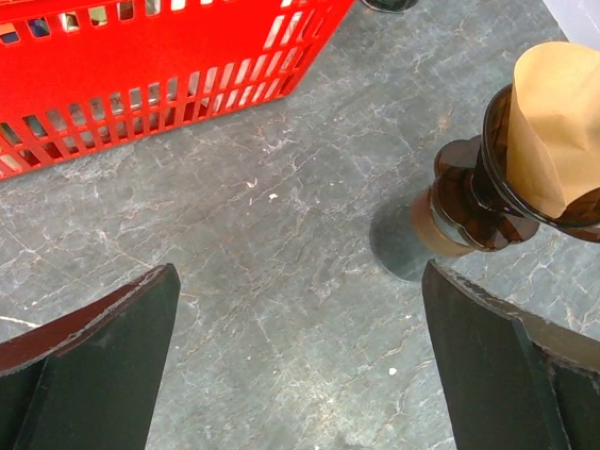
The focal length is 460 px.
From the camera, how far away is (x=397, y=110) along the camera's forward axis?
0.530 meters

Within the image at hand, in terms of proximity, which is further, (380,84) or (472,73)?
(472,73)

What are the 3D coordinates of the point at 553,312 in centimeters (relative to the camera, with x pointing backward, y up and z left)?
(-49.6, -9.5, -27.7)

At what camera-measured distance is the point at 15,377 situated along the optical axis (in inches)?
2.64

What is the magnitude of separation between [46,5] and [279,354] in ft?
1.031

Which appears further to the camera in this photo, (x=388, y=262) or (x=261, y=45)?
(x=388, y=262)

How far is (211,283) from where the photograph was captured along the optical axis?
42.1cm

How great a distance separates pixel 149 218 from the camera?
425 mm

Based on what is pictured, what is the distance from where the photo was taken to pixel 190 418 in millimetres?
383

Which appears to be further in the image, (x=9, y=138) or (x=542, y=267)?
(x=542, y=267)

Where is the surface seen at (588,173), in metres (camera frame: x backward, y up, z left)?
(-0.279, 0.032, -0.179)

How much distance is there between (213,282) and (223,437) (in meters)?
0.131

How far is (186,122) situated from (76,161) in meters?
0.107

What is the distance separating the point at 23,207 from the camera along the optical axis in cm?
40.2

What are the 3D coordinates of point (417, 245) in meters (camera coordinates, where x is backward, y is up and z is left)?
(-0.417, -0.018, -0.107)

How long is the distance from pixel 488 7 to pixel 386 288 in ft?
1.420

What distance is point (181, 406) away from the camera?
15.11 inches

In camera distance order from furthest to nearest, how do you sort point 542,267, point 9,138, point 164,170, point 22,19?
point 542,267
point 164,170
point 9,138
point 22,19

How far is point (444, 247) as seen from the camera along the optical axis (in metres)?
0.381

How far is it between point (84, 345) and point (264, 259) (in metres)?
0.353

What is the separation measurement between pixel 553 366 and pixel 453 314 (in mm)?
47

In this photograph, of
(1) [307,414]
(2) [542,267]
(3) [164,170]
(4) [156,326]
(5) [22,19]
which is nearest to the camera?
(4) [156,326]

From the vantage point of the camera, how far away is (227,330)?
16.19 inches
